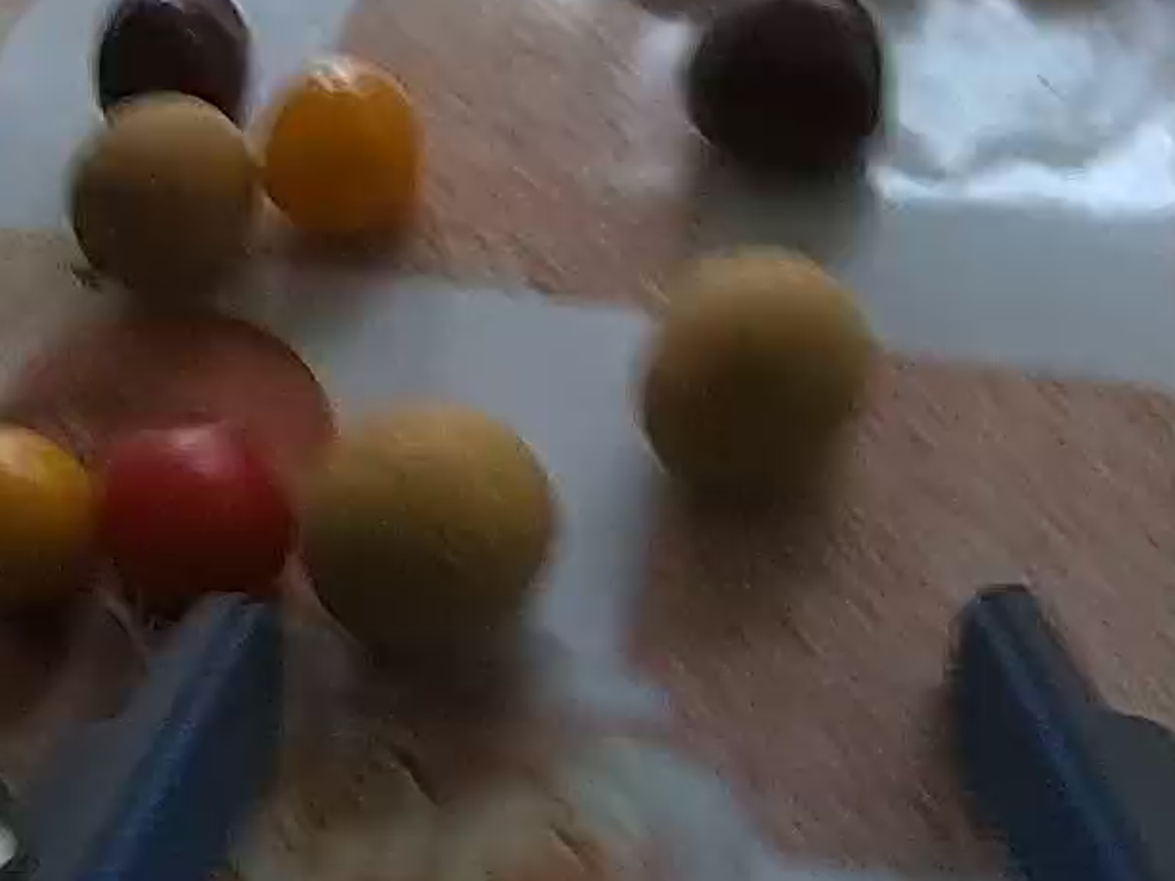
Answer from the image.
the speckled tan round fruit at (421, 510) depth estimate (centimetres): 11
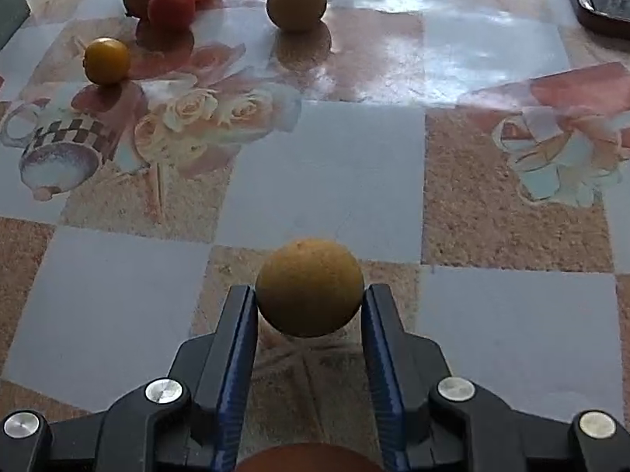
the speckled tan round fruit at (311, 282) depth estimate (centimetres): 11
